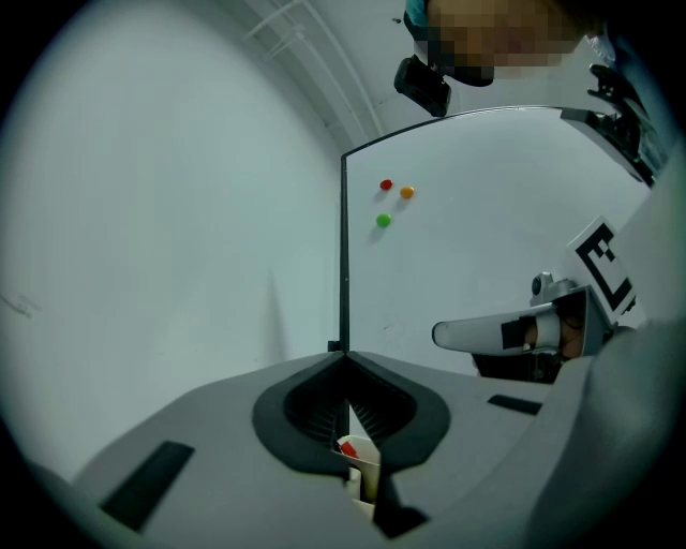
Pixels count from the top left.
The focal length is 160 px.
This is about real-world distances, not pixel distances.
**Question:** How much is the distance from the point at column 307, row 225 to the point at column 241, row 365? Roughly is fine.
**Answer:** 77 cm

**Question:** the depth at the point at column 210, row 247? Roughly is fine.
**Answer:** 43 cm

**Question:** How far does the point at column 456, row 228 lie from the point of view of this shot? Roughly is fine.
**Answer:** 23 cm

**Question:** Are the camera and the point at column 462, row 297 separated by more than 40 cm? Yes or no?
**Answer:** no

